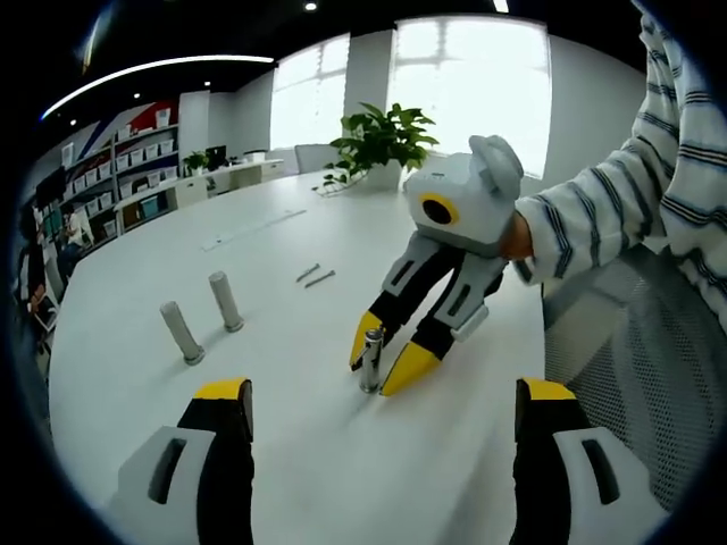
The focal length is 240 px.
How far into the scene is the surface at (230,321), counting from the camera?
Seen from the camera, the surface at (230,321) lies at a depth of 22.0 centimeters.

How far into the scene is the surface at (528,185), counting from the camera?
Seen from the camera, the surface at (528,185) lies at a depth of 192.8 centimeters.

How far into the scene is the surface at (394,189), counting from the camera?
Seen from the camera, the surface at (394,189) lies at a depth of 93.2 centimeters.

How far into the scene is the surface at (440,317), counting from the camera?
Seen from the camera, the surface at (440,317) lies at a depth of 16.6 centimeters.

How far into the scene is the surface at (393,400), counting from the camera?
Seen from the camera, the surface at (393,400) lies at a depth of 18.0 centimeters.

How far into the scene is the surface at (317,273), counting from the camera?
Seen from the camera, the surface at (317,273) lies at a depth of 34.3 centimeters.

